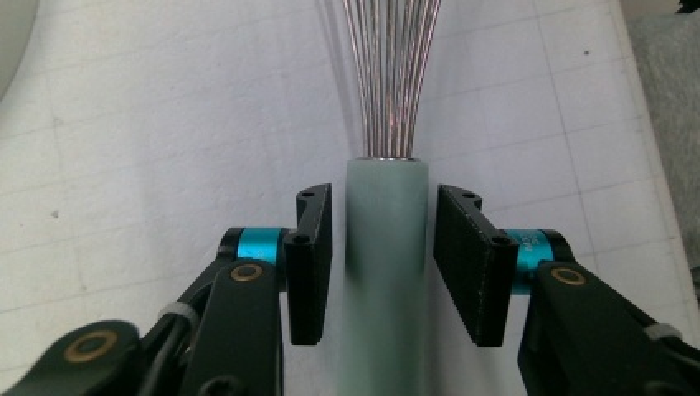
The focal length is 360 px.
Operator: Does the pale green handle @ (385, 254) appear deeper in the image than the point at (61, 80)?
Robot: no
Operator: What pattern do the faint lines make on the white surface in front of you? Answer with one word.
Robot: Grid
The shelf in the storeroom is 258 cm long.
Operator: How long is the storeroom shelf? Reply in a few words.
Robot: 258 cm
Operator: How far does the camera sit from the point at (567, 225) in cm?
Robot: 11.2 cm
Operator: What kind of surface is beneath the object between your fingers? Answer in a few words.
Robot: A white surface with faint lines
Operator: i need the depth for the point at (501, 33)
Measure in cm.
Robot: 11.5 cm
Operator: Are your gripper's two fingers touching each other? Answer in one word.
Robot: No
Operator: Estimate the camera's range to the point at (127, 193). Measure in cm.
Robot: 12.0 cm
